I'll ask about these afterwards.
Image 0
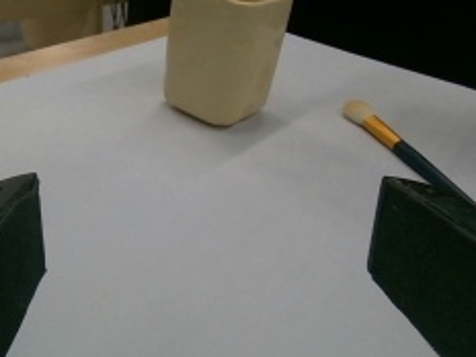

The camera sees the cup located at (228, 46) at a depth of 366 millimetres.
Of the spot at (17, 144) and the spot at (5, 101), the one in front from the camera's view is the spot at (17, 144).
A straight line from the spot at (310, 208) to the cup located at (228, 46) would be 145 millimetres long.
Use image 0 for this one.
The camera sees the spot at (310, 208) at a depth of 336 millimetres.
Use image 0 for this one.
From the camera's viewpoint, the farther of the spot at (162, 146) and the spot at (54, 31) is the spot at (54, 31).
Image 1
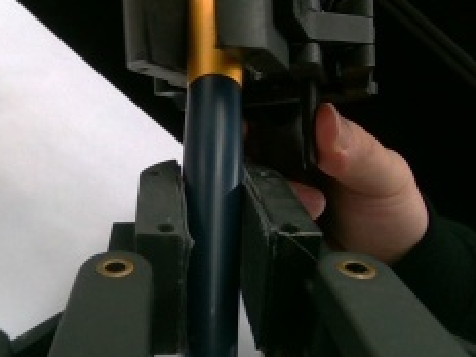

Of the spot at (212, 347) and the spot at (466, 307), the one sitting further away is the spot at (466, 307).
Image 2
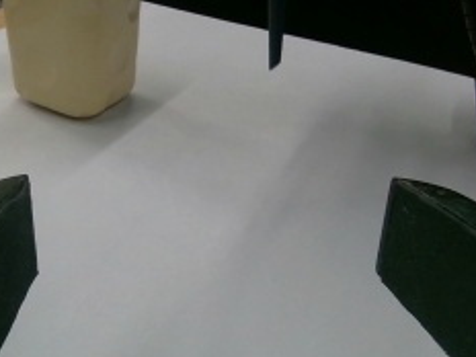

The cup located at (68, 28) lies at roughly 295 millimetres from the camera.
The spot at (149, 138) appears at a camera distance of 337 millimetres.
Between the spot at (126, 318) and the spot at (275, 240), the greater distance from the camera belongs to the spot at (275, 240).
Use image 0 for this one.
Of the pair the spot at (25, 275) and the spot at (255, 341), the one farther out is the spot at (255, 341).
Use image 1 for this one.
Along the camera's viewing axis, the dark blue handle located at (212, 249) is 92 millimetres out.
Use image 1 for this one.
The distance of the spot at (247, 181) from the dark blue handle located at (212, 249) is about 18 millimetres.
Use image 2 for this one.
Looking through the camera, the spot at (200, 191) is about 296 millimetres away.
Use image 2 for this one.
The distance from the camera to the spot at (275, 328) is 220 millimetres.
